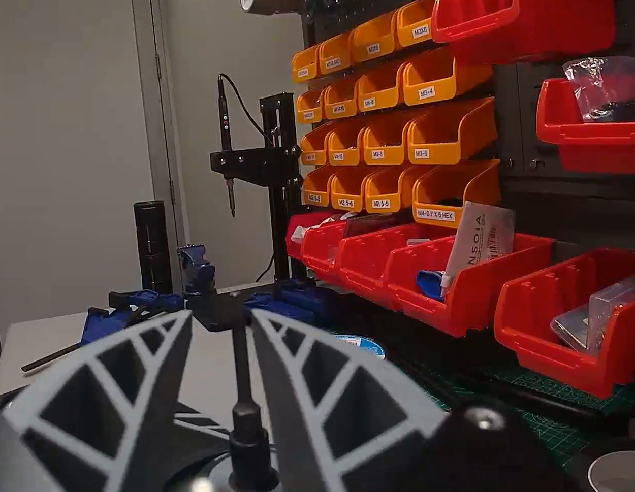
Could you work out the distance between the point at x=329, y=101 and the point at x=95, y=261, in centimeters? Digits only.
189

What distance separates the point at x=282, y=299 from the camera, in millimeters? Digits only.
807

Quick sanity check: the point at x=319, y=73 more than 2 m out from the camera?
No.

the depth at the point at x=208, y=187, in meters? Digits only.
2.02

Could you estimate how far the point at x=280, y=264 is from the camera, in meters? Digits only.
0.93

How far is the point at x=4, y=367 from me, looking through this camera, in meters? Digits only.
0.65

